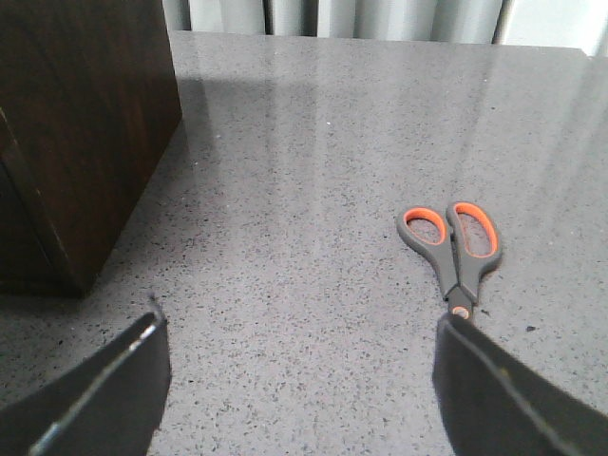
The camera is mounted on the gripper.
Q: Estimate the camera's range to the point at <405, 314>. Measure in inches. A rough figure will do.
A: 12 in
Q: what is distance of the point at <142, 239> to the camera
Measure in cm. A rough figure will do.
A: 37 cm
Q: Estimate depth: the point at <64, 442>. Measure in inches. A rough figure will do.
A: 3 in
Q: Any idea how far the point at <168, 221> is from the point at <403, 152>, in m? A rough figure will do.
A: 0.23 m
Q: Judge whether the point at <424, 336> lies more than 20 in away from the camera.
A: no
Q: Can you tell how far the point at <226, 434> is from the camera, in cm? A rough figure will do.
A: 26 cm
